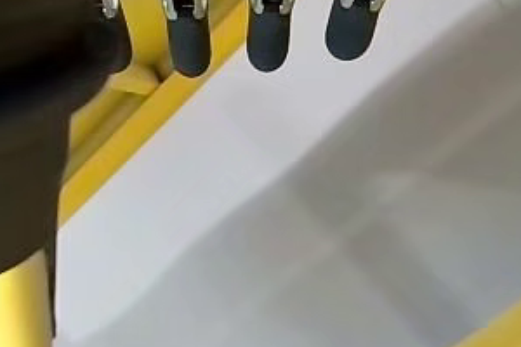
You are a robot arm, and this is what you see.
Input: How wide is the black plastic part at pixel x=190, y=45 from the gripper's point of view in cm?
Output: 1.4 centimeters.
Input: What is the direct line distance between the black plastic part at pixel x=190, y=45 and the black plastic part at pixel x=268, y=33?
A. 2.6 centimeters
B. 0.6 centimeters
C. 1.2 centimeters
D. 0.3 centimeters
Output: A. 2.6 centimeters
